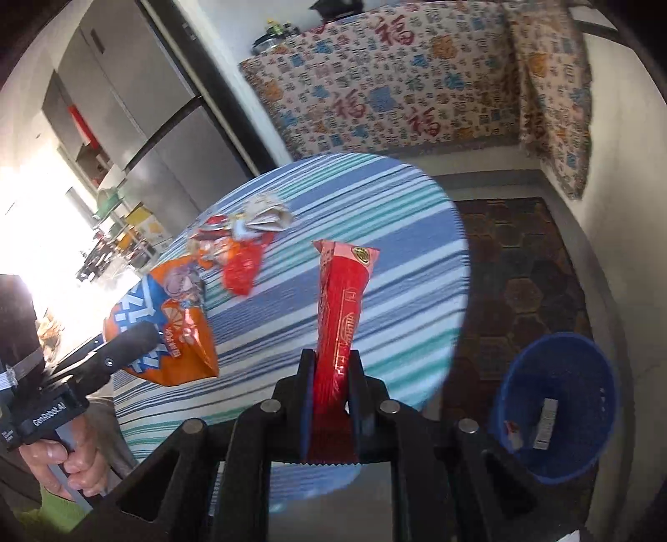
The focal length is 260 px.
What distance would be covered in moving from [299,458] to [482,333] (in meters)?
0.661

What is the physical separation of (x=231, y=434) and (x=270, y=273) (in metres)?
0.263

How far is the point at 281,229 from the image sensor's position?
364mm

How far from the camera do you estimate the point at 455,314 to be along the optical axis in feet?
0.657

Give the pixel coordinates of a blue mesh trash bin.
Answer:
(555, 413)

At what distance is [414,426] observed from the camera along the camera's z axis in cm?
6.7

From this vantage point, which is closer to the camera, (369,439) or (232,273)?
(369,439)

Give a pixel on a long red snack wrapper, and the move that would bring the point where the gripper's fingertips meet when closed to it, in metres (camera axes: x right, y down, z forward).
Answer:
[342, 309], offset (0.005, -0.027, -0.018)

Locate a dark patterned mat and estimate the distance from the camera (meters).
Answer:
(521, 267), 0.626 meters

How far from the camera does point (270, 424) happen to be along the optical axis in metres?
0.071

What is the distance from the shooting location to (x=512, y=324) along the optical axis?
21.75 inches

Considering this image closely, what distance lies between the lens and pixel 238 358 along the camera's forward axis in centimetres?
25.3

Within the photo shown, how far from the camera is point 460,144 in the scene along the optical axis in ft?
2.401

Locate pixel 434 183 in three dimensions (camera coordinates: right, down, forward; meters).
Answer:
(0.148, -0.148, 0.319)

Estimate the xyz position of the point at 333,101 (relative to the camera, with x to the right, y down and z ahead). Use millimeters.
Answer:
(13, -643, 712)

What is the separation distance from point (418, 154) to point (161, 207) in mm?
1398

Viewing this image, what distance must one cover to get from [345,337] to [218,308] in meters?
0.262

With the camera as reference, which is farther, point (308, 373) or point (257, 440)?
point (308, 373)

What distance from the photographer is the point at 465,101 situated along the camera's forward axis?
59.2 cm

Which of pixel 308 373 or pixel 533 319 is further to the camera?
pixel 533 319
